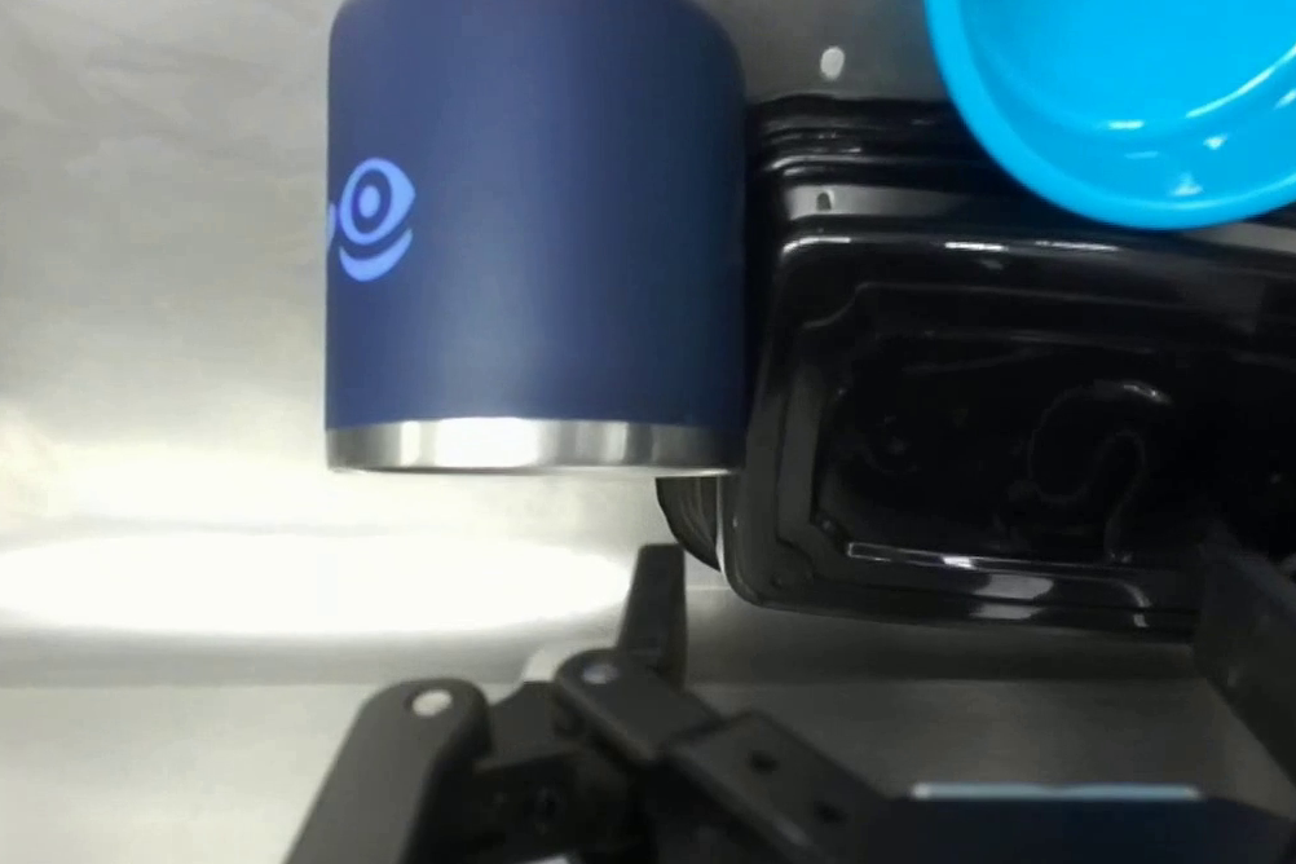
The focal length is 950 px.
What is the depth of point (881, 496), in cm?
24.0
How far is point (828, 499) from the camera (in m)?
0.241
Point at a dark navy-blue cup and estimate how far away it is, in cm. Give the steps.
Position in the image: (533, 268)
Edges: (327, 233), (741, 233)
Apparent size = 741 - 327 = 414 px
Physical size ≈ 8.0 cm
Depth = focal length × physical size / apparent size = 950 × 8.0 / 414 = 18.4 cm
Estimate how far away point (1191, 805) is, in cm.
9.5
